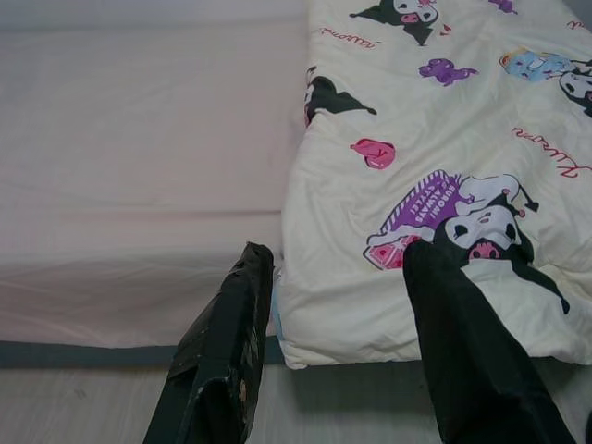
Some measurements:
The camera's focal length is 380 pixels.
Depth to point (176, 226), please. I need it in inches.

25.1

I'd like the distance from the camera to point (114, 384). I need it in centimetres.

89.0

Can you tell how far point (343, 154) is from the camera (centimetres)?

58.7

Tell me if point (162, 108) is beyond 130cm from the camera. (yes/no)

No.

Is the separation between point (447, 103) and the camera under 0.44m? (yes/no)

No.

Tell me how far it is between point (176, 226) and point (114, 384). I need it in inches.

20.1

